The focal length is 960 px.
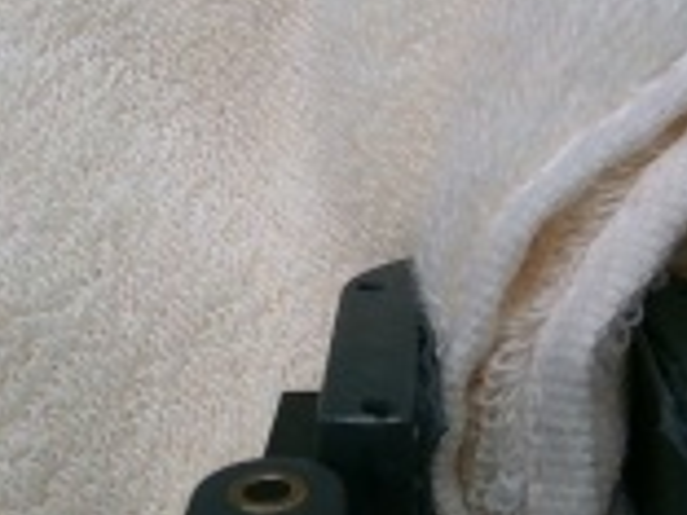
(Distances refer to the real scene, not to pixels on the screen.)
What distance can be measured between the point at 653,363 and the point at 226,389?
1.64 inches

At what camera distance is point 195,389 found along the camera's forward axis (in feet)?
0.315

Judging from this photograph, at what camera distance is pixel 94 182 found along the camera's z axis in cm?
10.2

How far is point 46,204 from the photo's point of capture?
0.334 ft

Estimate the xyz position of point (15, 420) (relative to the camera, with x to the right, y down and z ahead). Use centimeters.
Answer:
(-3.1, 1.5, 9.3)

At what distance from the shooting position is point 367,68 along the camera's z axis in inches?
3.84

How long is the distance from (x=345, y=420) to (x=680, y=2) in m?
0.046

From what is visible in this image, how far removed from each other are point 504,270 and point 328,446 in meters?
0.020

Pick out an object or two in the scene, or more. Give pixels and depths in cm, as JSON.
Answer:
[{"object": "towel", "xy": [50, 257], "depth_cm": 10.0}]

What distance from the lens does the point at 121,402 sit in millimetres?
95

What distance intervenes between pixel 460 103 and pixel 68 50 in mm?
44

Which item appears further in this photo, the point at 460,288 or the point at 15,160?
the point at 15,160

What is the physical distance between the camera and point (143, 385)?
0.314ft

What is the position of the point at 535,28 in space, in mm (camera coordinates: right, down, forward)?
(18, -21, 87)

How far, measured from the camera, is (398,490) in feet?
0.241

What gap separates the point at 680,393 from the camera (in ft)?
0.250

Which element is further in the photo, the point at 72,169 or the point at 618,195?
the point at 72,169

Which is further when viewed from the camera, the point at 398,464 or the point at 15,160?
the point at 15,160
